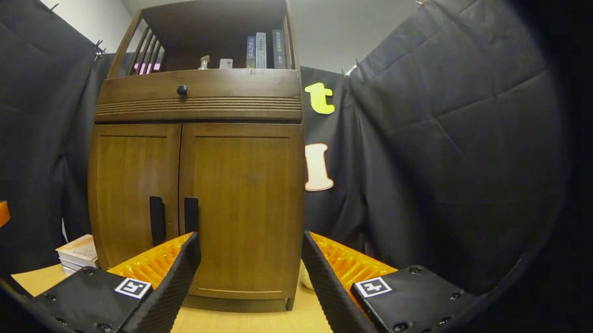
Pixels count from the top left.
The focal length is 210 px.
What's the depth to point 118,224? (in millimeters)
352

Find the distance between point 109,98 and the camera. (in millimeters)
348

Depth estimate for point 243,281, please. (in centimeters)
44.8

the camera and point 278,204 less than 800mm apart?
Yes.

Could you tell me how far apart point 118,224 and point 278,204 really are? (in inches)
15.8

